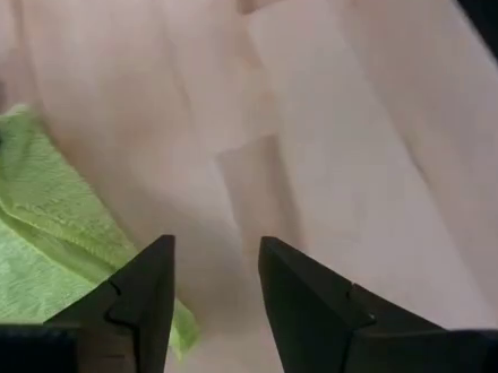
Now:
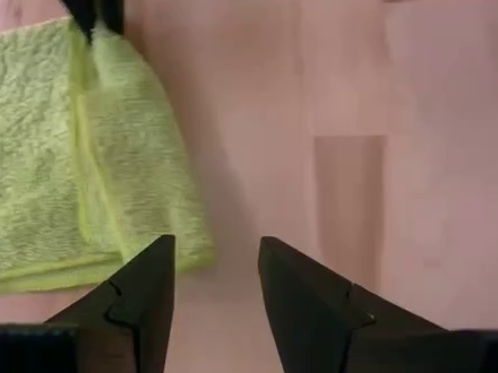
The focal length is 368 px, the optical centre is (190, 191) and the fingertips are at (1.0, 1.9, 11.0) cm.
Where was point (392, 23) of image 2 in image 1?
[254, 32]
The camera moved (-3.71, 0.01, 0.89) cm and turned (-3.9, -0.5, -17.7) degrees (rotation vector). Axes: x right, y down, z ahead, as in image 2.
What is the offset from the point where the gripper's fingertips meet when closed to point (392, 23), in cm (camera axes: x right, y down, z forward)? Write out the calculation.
Match in image 1: (254, 32)
Lens distortion: small
With the camera's turn undone = (254, 32) rotated by (3.9, 0.5, 17.7) degrees = (310, 30)
Parallax in x = 310 − 392 = -82 px
Pixels from centre = 310 − 190 = 120 px
Depth = (focal length × move right − pixels from centre × move ahead) ÷ parallax = (368 × (-3.71) − 120 × 0.89) ÷ (-82) = (-1365.28 − 106.8) ÷ (-82) = -1472.08 ÷ (-82) = 18.0 cm
Right of the camera = (x − centre x) × depth ÷ focal length = (392 − 190) × 18.0 ÷ 368 = 9.9 cm
Down from the camera = (y − centre y) × depth ÷ focal length = (23 − 191) × 18.0 ÷ 368 = -8.2 cm
Offset = (right, down, depth) − fingertips = (9.9, -8.2, 18.0) − (1.0, 1.9, 11.0) = (8.9, -10.1, 7.0) cm
Between the fingers? no
